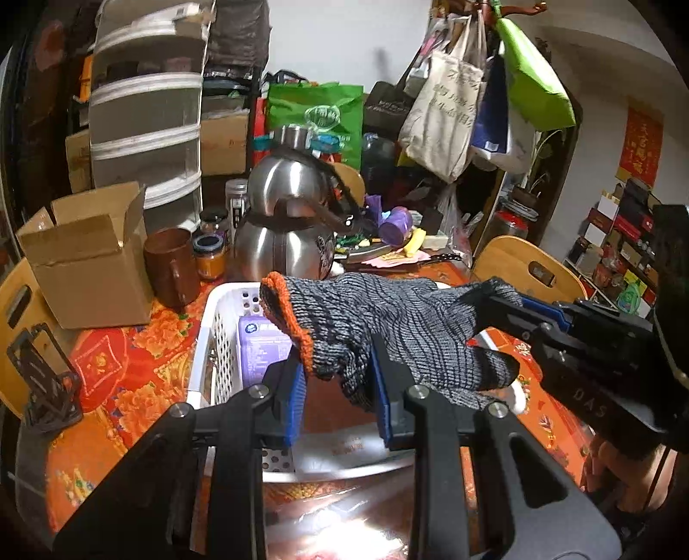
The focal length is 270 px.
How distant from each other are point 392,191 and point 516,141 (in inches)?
22.36

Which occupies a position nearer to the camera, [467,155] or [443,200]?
[467,155]

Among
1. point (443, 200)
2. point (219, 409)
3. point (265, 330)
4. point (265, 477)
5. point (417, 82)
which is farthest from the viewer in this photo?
point (443, 200)

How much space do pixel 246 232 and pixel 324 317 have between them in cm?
30.4

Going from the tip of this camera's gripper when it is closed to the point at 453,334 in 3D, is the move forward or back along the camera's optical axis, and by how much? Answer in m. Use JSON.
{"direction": "forward", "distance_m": 0.021}

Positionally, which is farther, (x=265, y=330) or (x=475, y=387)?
(x=265, y=330)

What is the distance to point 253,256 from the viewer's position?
36.8 cm

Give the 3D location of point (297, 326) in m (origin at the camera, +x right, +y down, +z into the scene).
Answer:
(-0.015, 0.021, 0.101)

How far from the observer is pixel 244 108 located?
2.269 feet

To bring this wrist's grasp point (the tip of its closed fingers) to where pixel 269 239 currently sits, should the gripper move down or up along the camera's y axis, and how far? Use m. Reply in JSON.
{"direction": "up", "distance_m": 0.081}

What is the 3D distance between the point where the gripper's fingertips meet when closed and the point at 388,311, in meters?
0.03

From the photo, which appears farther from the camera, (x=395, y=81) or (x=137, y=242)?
(x=395, y=81)

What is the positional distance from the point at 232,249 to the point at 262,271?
0.17 meters

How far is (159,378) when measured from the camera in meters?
0.28

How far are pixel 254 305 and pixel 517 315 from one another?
10.23 inches

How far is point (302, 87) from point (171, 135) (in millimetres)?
640

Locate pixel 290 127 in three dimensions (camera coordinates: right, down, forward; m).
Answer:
(-0.062, -0.194, 0.313)

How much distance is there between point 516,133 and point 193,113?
0.79 m

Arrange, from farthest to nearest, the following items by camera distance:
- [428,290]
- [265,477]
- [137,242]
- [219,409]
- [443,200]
[443,200] → [137,242] → [428,290] → [265,477] → [219,409]

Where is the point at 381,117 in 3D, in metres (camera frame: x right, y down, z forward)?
(0.188, -0.664, 0.982)

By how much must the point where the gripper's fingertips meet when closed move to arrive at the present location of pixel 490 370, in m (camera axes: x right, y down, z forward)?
(0.095, 0.025, 0.005)

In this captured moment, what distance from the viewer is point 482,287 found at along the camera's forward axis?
0.15m

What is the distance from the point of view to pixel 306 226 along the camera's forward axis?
0.36 m

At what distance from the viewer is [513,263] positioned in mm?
662

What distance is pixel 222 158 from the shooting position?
746mm

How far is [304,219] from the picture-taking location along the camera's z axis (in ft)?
1.18

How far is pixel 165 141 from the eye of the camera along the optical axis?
1.072 feet
